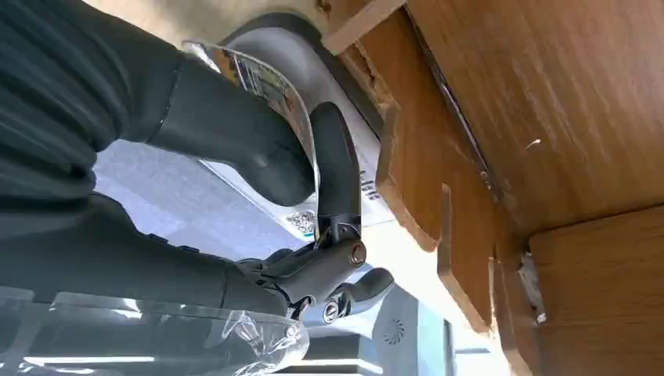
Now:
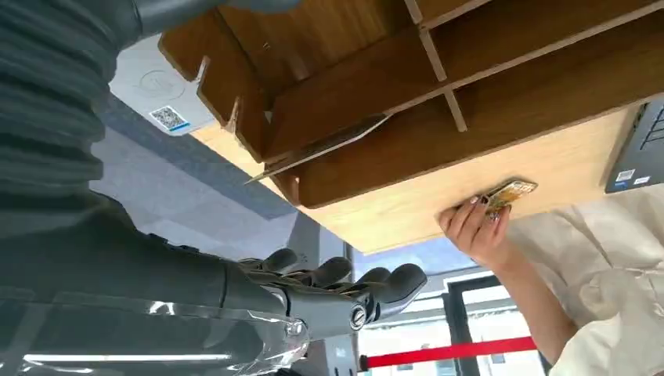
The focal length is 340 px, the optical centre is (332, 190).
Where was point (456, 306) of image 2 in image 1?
out of view
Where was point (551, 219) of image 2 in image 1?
out of view
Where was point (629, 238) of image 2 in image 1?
out of view
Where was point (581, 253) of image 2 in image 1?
out of view
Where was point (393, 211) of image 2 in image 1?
hidden
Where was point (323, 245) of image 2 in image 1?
[423, 313]
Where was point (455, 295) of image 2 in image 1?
out of view
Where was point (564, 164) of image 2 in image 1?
out of view
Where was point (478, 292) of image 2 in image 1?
out of view
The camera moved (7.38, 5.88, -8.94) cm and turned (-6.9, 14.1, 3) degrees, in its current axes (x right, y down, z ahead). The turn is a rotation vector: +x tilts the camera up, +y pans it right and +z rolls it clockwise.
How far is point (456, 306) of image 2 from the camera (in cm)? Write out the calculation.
In image 1: out of view, so can't triangulate
Estimated depth ≈ 327.7 cm
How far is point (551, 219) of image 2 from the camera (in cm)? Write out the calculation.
In image 1: out of view, so can't triangulate
Estimated depth ≈ 68.6 cm
